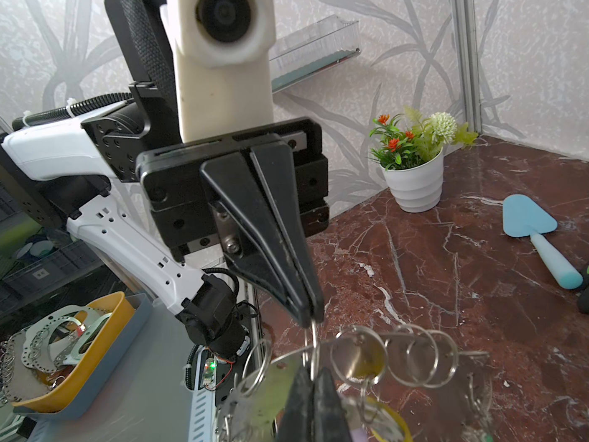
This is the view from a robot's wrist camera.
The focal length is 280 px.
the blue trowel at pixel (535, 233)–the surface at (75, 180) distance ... 69.5 cm
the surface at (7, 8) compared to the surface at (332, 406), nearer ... The surface at (332, 406)
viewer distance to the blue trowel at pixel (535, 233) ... 43.8 cm
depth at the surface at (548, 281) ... 38.7 cm
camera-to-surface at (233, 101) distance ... 14.4 cm
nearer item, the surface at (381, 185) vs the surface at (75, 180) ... The surface at (75, 180)
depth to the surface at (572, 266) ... 38.7 cm
